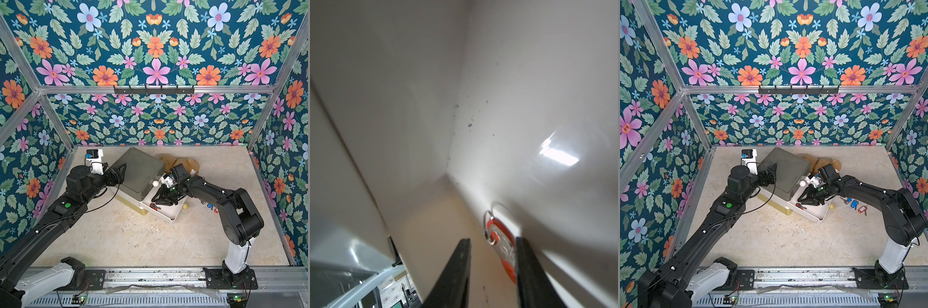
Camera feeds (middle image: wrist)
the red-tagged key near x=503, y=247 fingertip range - 2cm
